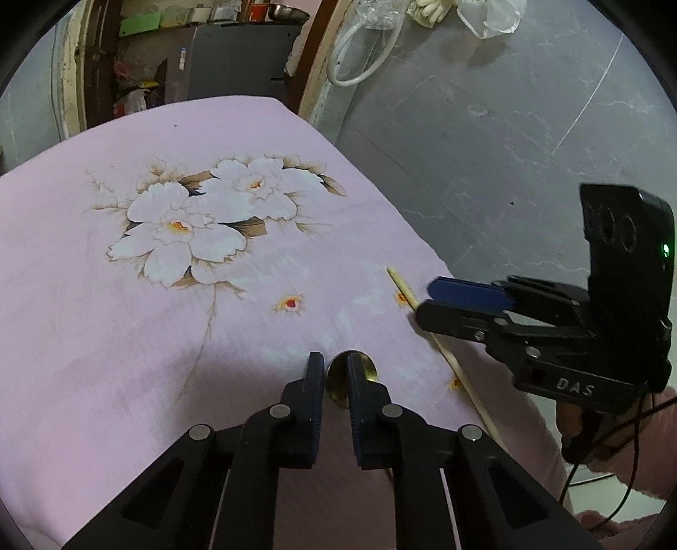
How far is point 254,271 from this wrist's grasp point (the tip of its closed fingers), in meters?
0.068

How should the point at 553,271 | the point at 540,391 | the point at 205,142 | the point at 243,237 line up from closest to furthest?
the point at 540,391, the point at 243,237, the point at 205,142, the point at 553,271

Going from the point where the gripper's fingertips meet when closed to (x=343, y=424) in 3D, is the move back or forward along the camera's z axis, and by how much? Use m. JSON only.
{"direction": "back", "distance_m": 0.019}

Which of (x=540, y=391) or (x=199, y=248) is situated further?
(x=199, y=248)

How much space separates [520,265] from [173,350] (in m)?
0.650

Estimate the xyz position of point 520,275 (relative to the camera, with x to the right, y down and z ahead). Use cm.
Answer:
(43.9, -4.7, 50.2)

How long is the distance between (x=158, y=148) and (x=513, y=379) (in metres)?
0.319

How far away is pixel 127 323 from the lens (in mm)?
103

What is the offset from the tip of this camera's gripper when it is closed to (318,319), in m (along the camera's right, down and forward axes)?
(-0.008, -0.022, 0.006)

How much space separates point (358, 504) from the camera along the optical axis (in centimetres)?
9.1

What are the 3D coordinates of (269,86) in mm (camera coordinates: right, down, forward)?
(-273, -878, 815)

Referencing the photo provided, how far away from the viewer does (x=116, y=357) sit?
0.092 metres

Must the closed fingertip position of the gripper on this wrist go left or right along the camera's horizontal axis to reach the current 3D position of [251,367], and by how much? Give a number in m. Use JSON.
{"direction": "left", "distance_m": 0.038}

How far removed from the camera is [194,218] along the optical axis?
15.3 centimetres

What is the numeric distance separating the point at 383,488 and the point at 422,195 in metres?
0.700

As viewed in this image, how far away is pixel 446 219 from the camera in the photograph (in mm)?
622

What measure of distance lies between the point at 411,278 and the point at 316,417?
12.5 centimetres

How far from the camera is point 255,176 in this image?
0.193m

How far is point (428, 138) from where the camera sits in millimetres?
559

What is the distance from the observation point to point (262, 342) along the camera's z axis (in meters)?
0.121

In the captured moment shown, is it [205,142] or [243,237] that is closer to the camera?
[243,237]

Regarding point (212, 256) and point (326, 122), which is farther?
point (326, 122)

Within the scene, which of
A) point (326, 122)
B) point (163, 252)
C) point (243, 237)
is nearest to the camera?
point (163, 252)

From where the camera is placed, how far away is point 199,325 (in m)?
0.116

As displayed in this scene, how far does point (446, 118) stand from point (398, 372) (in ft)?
2.122

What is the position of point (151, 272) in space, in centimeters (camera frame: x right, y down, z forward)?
(-10.5, -1.3, 12.3)

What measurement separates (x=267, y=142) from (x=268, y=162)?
4.0 centimetres
